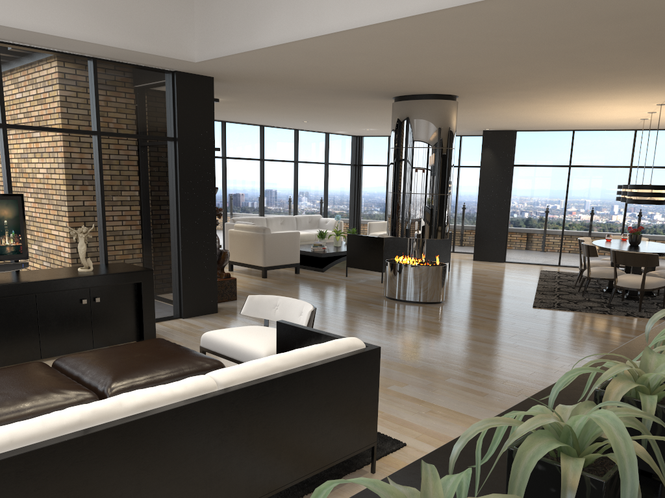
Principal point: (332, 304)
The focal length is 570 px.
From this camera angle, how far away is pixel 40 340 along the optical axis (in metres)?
4.98

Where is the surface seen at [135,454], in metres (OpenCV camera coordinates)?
(-0.73, 0.56, 2.12)

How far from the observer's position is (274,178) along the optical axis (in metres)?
12.6

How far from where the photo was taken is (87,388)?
3380 millimetres

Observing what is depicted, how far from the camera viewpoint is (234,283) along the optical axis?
7.74 metres

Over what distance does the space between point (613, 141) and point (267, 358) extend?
10821 mm

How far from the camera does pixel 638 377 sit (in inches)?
47.0

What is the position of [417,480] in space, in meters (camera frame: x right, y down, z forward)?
(0.16, 0.33, 1.08)

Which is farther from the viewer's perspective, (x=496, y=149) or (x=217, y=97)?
(x=496, y=149)

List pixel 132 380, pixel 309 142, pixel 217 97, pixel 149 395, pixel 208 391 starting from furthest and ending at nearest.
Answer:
pixel 309 142 → pixel 217 97 → pixel 132 380 → pixel 208 391 → pixel 149 395

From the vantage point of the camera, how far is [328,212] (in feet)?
45.7

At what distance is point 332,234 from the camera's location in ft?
37.7

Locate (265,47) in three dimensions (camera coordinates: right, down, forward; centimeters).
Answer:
(-57, -222, 494)

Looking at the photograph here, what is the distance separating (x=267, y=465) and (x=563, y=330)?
499 centimetres

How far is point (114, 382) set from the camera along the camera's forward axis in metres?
3.29

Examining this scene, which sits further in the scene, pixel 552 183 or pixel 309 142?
pixel 309 142

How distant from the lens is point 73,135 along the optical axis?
557 centimetres

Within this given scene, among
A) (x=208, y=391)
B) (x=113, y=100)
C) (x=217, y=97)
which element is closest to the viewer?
(x=208, y=391)

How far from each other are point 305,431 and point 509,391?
2.39 meters

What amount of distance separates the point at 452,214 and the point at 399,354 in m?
8.91

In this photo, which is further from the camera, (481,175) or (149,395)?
(481,175)

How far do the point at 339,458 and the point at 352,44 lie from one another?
3453 millimetres

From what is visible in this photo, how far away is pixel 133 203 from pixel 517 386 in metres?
4.29
